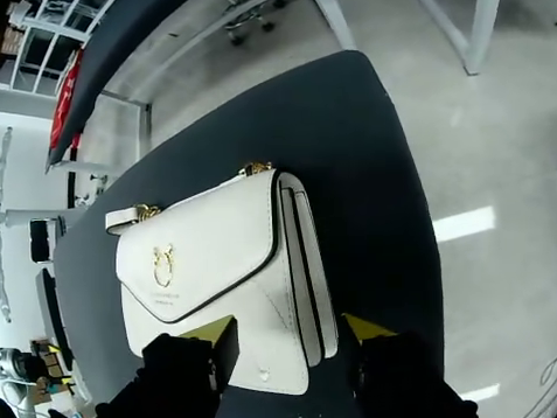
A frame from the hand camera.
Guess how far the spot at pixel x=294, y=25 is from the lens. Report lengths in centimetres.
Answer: Around 106.4 centimetres
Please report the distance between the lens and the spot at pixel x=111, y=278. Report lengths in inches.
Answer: Around 13.3 inches
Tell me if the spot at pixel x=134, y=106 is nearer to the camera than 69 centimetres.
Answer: No
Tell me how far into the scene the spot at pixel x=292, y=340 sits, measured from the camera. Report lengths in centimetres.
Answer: Around 11.2 centimetres
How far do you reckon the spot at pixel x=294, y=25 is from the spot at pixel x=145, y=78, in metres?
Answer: Around 1.485 metres
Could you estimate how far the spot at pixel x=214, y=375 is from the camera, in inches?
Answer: Around 2.7 inches
